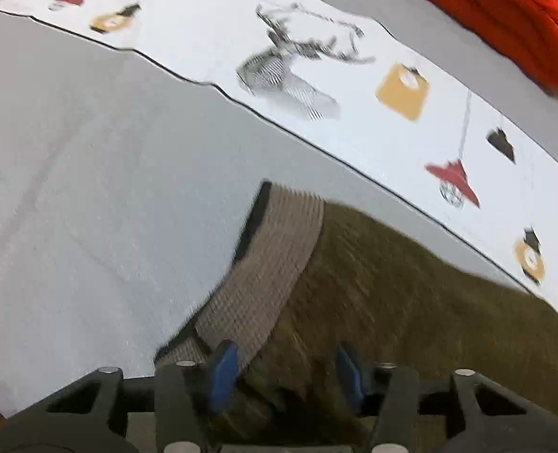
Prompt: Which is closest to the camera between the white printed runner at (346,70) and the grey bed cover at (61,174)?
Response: the grey bed cover

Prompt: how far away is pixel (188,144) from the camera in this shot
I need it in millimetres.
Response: 308 mm

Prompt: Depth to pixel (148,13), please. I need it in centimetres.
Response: 40.0 cm

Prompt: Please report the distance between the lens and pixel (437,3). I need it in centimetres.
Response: 64.6 cm

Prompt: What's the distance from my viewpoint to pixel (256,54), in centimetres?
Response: 39.2 cm

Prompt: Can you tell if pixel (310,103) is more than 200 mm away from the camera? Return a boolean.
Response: true

